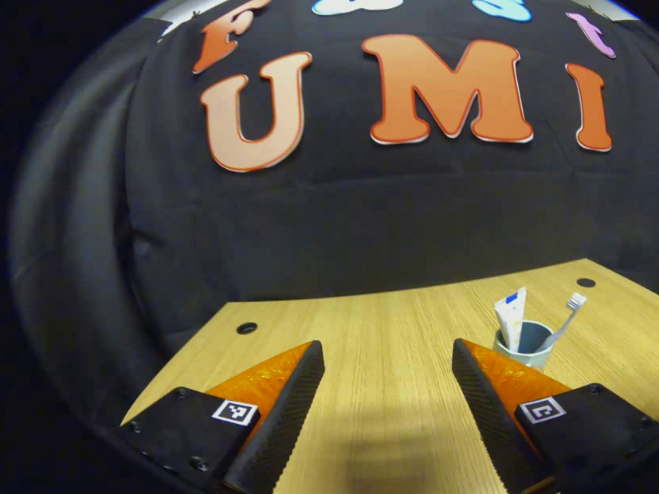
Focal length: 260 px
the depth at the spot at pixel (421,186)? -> It's about 0.446 meters away.
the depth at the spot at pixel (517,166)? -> It's about 0.397 meters away.
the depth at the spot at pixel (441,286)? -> It's about 0.547 meters away.
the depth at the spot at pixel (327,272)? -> It's about 0.554 meters away.
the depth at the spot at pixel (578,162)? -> It's about 0.354 meters away.
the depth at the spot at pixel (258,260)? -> It's about 0.559 meters away.
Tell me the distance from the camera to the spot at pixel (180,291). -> About 0.630 meters from the camera.
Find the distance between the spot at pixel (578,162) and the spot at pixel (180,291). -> The distance is about 1.115 meters.
